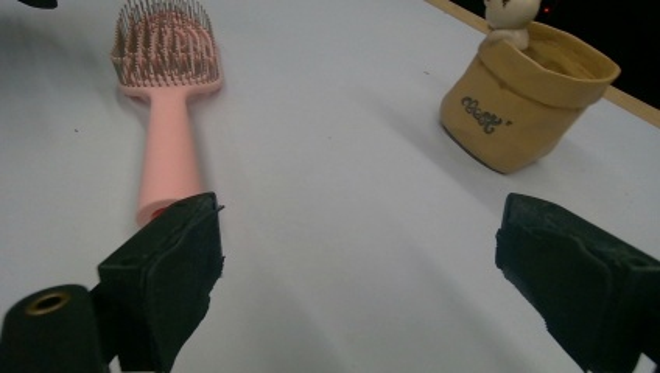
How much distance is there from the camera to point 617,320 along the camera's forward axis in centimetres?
6.2

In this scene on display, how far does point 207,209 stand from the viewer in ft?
0.281

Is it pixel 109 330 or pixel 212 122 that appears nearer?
pixel 109 330

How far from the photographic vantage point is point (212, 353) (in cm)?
13.9

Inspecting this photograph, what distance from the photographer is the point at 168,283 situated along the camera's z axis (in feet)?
0.218

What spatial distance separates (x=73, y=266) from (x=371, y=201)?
0.155 m

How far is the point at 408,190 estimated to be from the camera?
216mm

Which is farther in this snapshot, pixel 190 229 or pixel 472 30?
pixel 472 30

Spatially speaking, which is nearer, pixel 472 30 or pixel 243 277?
pixel 243 277

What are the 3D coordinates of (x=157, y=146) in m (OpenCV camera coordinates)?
(-0.092, -0.021, 0.181)

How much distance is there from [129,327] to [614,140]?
0.366 m

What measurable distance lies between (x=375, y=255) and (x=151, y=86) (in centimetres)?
18.5

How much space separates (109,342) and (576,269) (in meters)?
0.092

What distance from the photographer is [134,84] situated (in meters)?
0.230

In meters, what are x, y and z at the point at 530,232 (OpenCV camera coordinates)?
(0.048, 0.011, 0.081)

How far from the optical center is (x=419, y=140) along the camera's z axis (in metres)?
0.252

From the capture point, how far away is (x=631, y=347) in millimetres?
63

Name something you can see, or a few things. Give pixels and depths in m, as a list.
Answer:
- tan cup (520, 101): 0.202 m
- brush (167, 117): 0.202 m
